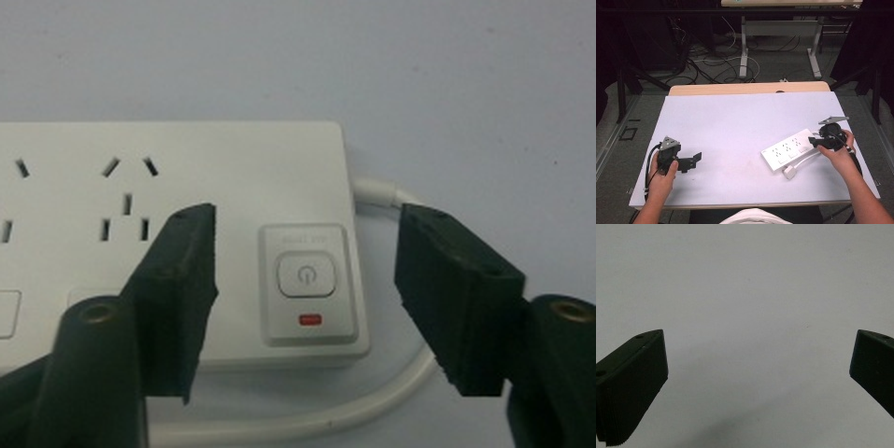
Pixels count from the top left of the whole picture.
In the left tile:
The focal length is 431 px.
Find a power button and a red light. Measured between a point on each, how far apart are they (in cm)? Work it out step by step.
Power button: pixel (304, 271), depth ≈ 13.7 cm
Red light: pixel (308, 320), depth ≈ 13.1 cm
Gap in the image plane ≈ 1.4 cm
Depth gap = 13.7 - 13.1 = 0.6 cm
Straight-line distance = √(gap in the image plane² + depth gap²) = √(1.4² + 0.6²) = 1.5 cm
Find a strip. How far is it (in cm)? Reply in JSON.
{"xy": [95, 220], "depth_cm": 14.2}
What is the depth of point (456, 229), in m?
0.086
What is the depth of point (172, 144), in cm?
15.6
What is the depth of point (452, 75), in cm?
20.9
